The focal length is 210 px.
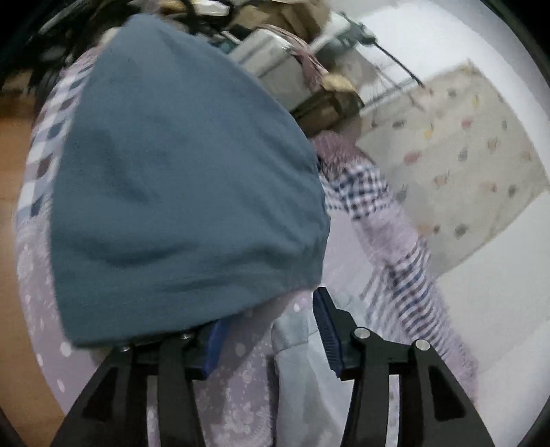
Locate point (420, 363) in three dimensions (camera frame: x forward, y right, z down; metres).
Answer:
(0.055, 0.057, 0.048)

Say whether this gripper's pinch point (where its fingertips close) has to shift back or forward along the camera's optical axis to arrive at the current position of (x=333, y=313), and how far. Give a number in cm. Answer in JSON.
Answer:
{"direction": "back", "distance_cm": 3.4}

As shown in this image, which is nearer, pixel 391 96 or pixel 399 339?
pixel 399 339

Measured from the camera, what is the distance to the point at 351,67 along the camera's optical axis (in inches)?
42.13

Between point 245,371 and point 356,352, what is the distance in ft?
0.33

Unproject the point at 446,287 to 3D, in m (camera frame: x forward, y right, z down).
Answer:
(1.030, 1.164, 0.328)

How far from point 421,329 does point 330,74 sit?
4.820ft

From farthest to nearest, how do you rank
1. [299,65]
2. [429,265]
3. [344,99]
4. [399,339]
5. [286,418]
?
[344,99] > [429,265] > [299,65] > [399,339] > [286,418]

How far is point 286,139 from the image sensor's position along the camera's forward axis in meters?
0.22

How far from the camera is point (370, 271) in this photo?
65.0 centimetres

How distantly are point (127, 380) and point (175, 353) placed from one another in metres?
0.02

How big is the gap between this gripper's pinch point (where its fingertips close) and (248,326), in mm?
53

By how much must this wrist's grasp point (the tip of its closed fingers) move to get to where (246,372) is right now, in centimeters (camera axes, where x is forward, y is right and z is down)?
(0.6, -1.9, 6.7)

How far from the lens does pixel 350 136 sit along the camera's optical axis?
130.4 centimetres

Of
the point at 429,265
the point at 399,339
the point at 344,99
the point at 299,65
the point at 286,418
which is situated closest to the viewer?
the point at 286,418

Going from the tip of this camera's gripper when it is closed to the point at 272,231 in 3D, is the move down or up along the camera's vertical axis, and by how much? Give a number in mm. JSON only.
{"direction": "up", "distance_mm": 40}

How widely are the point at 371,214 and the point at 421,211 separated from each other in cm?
63.8

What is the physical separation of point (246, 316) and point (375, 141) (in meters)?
1.47

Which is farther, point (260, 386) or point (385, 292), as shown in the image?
point (385, 292)

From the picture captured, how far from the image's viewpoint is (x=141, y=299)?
0.08 meters

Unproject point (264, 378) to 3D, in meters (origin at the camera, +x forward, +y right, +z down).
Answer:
(0.143, -0.006, 0.113)

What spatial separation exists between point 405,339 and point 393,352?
88.4 cm

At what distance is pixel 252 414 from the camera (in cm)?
11.8

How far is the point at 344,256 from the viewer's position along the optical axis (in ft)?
1.58

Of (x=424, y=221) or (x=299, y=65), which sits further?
(x=424, y=221)

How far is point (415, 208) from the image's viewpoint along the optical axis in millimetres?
1132

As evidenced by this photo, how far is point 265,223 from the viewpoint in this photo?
0.15m
